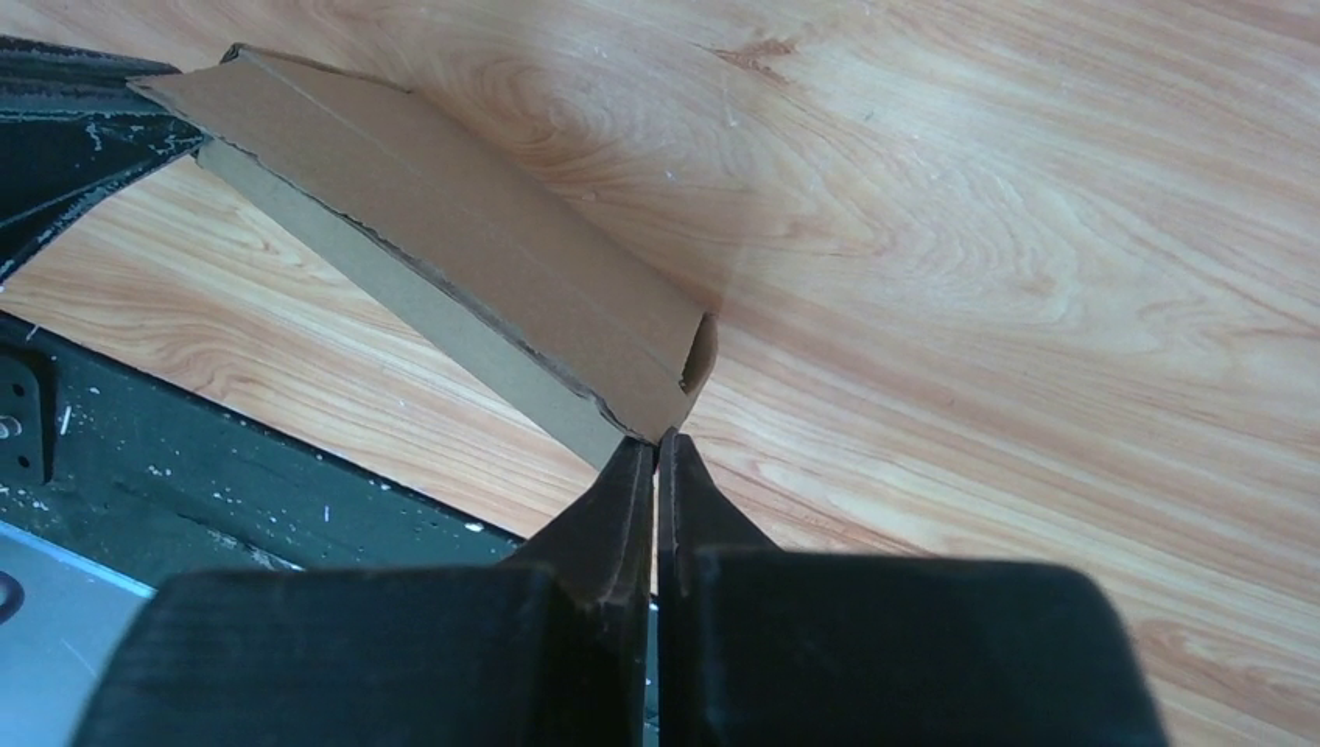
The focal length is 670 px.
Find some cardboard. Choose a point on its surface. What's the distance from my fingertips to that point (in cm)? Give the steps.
Where the fingertips would meet: at (626, 450), depth: about 14.9 cm
Cardboard: at (433, 221), depth: about 15.2 cm
Forward = object depth - fingertip depth = 15.2 - 14.9 = 0.3 cm
Right of the fingertips: about -4.4 cm
Down from the fingertips: about -5.2 cm
Distance = sqrt(forward^2 + right^2 + down^2) = sqrt(0.3^2 + (-4.4)^2 + (-5.2)^2) = 6.8 cm
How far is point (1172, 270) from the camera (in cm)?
19.6
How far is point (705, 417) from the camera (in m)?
0.24
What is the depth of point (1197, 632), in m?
0.23
